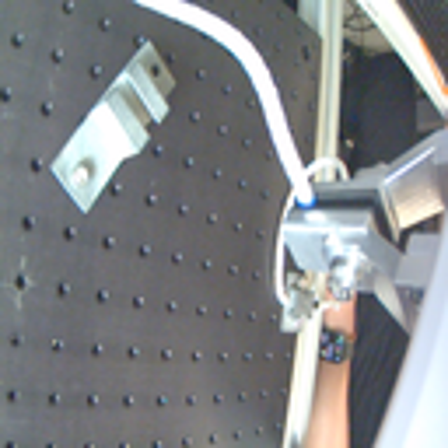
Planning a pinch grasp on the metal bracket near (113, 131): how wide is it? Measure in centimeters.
About 3.5 centimeters.

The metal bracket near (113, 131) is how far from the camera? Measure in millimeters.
About 201 millimeters.

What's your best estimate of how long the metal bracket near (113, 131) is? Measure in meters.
About 0.085 meters.

